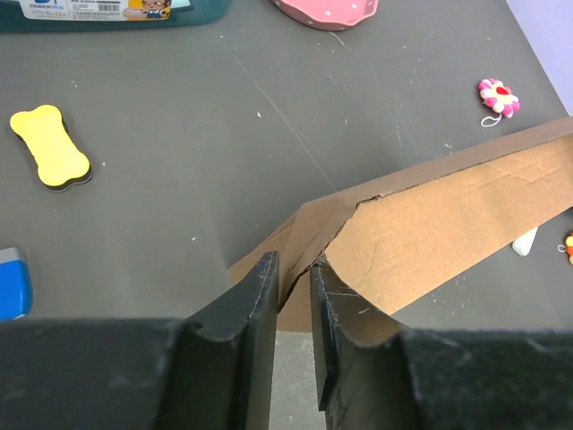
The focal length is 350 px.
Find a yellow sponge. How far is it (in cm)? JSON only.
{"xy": [64, 167], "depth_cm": 28.9}
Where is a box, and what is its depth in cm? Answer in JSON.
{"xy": [397, 235], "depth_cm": 18.0}
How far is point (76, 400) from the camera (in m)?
0.030
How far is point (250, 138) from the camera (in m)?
0.382
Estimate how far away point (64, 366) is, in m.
0.032
